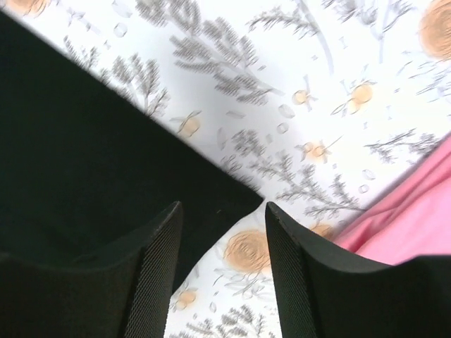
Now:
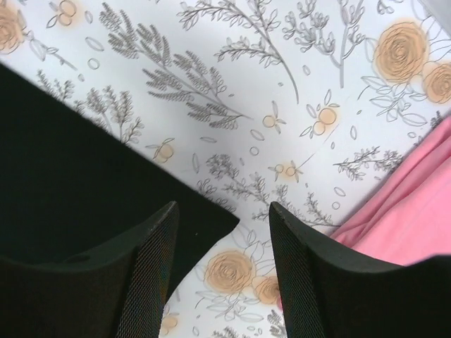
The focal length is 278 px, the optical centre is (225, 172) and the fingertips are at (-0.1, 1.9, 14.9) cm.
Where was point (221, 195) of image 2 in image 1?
[246, 172]
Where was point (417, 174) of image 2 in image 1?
out of view
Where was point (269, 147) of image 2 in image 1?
[298, 125]
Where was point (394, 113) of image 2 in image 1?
[435, 92]
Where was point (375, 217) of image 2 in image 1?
[405, 203]
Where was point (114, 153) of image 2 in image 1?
[138, 126]
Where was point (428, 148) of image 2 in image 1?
out of view
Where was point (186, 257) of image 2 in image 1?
[206, 235]
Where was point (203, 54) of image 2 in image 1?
[234, 22]
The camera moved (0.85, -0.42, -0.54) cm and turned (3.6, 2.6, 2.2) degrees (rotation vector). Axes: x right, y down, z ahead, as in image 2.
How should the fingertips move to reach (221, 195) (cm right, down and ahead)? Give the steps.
Match in image 1: (246, 172)
Lens distortion: small, but the parallax is too slight for a reliable depth
Depth by eye ≈ 20.1 cm
Right of the camera = (x - centre x) * depth / focal length = (221 - 225) * 20.1 / 278 = -0.3 cm
Down from the camera = (y - centre y) * depth / focal length = (195 - 172) * 20.1 / 278 = 1.7 cm
From the fingertips = (right, down, depth) - fingertips = (-0.3, 1.7, 20.1) - (-0.1, 1.9, 14.9) = (-0.2, -0.2, 5.2) cm
Between the fingers? no
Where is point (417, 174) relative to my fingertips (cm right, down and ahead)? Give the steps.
Match in image 1: out of view, so can't triangulate
Depth by eye ≈ 19.8 cm
Right of the camera ≈ 13.9 cm
Down from the camera ≈ 0.2 cm
From the fingertips = (right, down, depth) - fingertips = (13.9, 0.2, 19.8) - (-0.1, 1.9, 14.9) = (14.0, -1.7, 4.9) cm
Between the fingers? no
